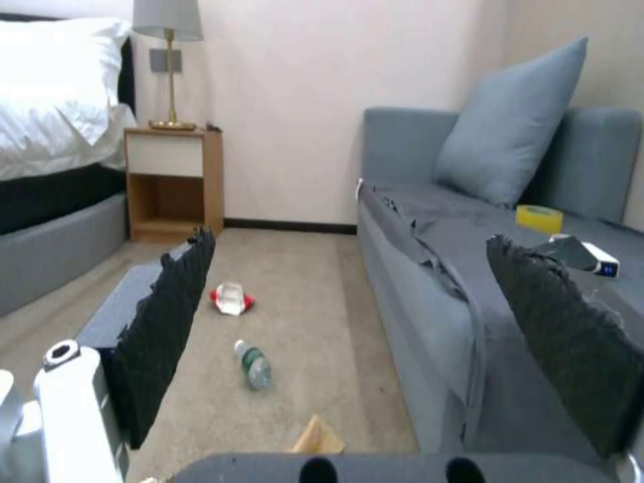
Question: Could you estimate how far the surface at (578, 184) is from the camera, in inches? A rough figure will do. Format: JSON
Answer: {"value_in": 44}

Question: Estimate how far from the lens the surface at (284, 91) is. Measure in inches. A rough figure will do. Format: JSON
Answer: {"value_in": 75}

Question: How far away from the viewer does the surface at (536, 82) sit, in inches? A rough figure will do. Format: JSON
Answer: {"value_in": 46}

Question: Distance, the surface at (578, 184) to the surface at (221, 127), in inches? A rough figure will do. Format: JSON
Answer: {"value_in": 68}

Question: how far away is the surface at (221, 127) from the camera in this shot
Measure in inches. A rough figure will do. Format: JSON
Answer: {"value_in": 76}

